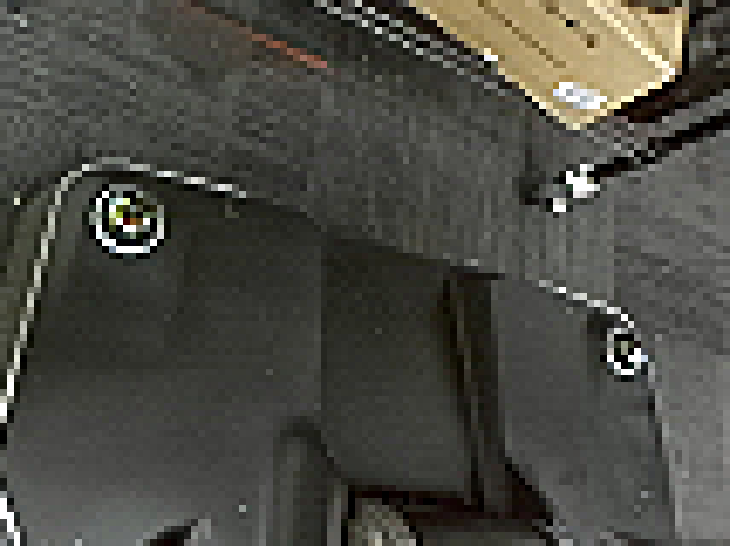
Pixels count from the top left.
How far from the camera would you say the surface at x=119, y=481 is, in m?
The depth is 0.384m.
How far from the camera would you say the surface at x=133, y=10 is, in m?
The depth is 0.782m.
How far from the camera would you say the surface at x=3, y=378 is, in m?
The depth is 0.380m.
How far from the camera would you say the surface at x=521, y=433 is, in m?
The depth is 0.594m.
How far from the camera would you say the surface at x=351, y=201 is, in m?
The depth is 0.912m.
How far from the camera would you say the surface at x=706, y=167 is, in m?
The depth is 1.402m.
